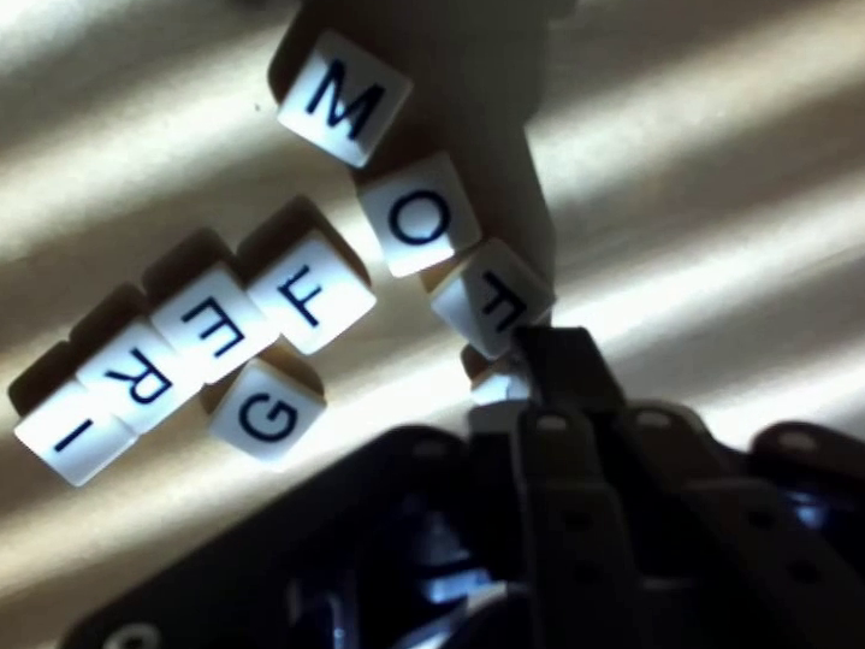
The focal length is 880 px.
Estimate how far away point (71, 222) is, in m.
0.17
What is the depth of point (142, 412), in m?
0.18
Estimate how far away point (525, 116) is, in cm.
16.2
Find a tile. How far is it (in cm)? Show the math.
Pixel: (347, 94)
Opposite edges: (315, 145), (371, 55)
Apparent size = √((371 - 315)² + (145 - 55)²) = 106 px
Actual size ≈ 1.9 cm
Distance = focal length × actual size / apparent size = 880 × 1.9 / 106 = 15.8 cm
